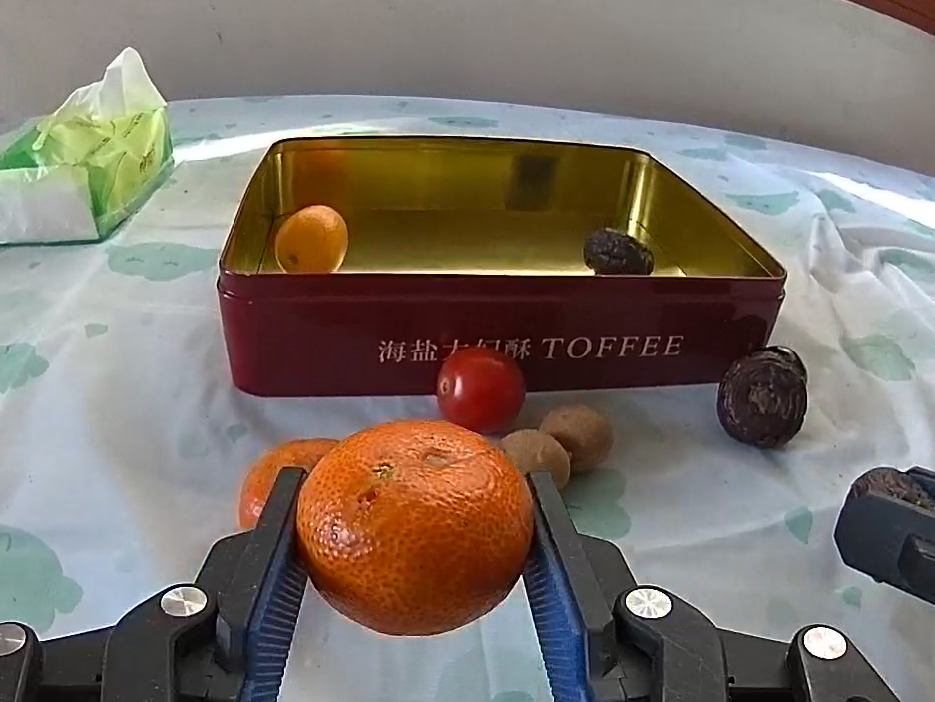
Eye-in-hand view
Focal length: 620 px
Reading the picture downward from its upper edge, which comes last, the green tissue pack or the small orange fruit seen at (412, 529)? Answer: the small orange fruit
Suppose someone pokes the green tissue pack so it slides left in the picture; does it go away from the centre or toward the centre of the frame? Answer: away from the centre
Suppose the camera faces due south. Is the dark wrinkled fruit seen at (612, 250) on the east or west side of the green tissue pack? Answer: west
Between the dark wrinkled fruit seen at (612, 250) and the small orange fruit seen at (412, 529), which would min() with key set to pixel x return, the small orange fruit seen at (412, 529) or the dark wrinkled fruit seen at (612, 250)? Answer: the small orange fruit
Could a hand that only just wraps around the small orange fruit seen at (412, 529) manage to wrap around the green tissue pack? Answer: no
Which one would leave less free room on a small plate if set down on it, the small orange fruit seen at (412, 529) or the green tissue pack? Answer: the green tissue pack
